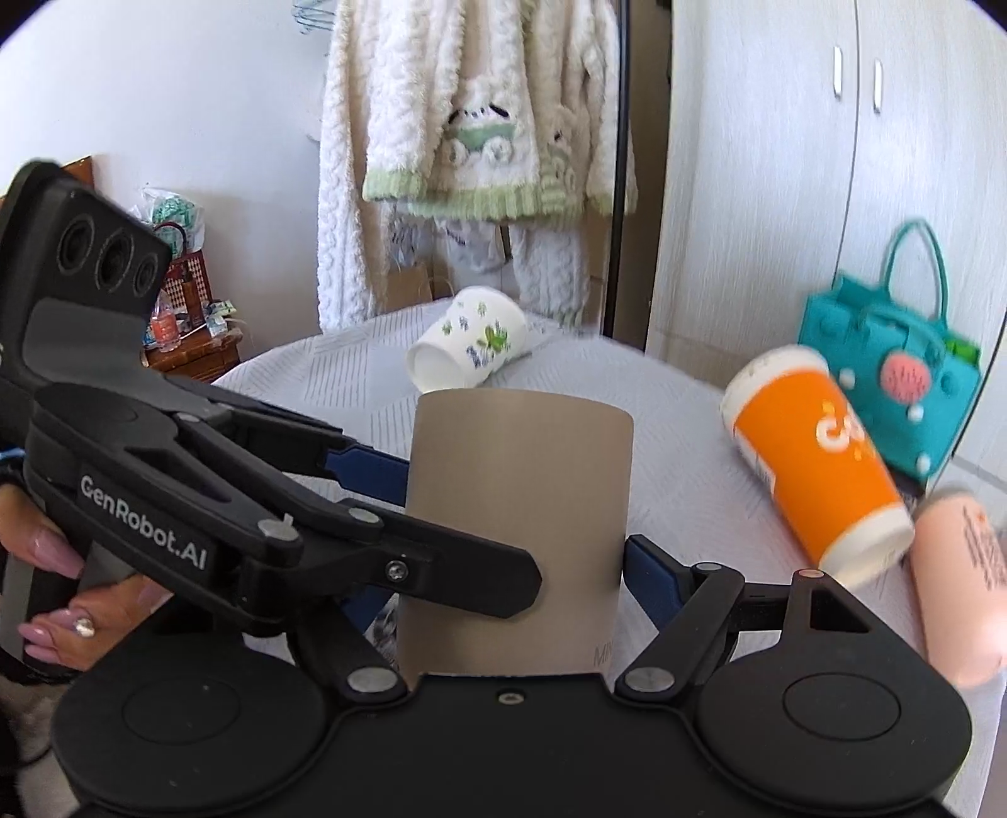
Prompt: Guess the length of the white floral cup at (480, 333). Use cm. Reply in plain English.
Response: Judging from the image, the white floral cup at (480, 333) is about 9.7 cm long.

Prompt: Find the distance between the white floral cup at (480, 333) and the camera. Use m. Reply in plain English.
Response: In this image, the depth of the white floral cup at (480, 333) is roughly 0.325 m.

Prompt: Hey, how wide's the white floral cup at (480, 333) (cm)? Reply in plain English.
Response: The white floral cup at (480, 333) is approximately 5.5 cm in width.

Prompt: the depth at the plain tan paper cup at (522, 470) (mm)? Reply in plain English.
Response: The plain tan paper cup at (522, 470) appears at a camera distance of 113 mm.

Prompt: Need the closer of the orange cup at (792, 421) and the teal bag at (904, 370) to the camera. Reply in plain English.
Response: Between the orange cup at (792, 421) and the teal bag at (904, 370), the lens is nearest to the orange cup.

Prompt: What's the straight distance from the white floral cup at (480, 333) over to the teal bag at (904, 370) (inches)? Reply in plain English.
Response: The distance of the white floral cup at (480, 333) from the teal bag at (904, 370) is about 21.3 in.

